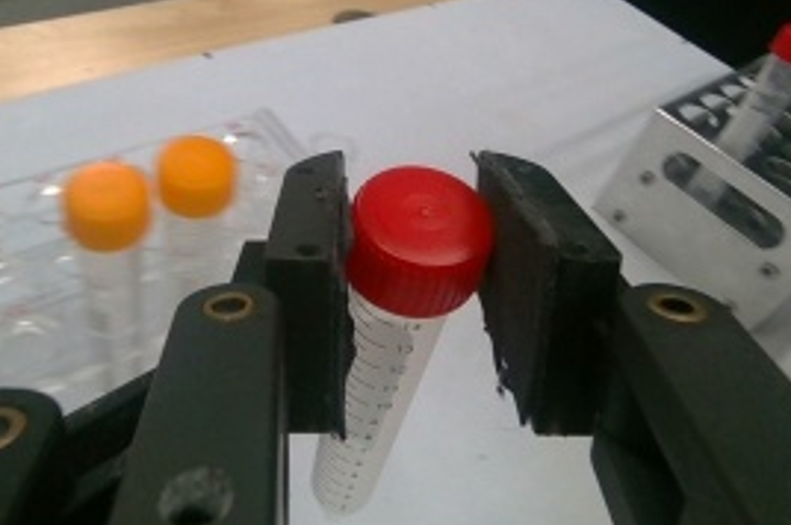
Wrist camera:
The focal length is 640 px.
Q: Between the orange-capped plastic tube at (107, 187) and the red cap at (420, 249), what's the distance?
A: 9.2 cm
Q: Which of these is closer to the viewer: the orange-capped plastic tube at (107, 187) or the red cap at (420, 249)?
A: The red cap
Q: Not the length, the width: how wide is the red cap at (420, 249)?
A: 1.9 cm
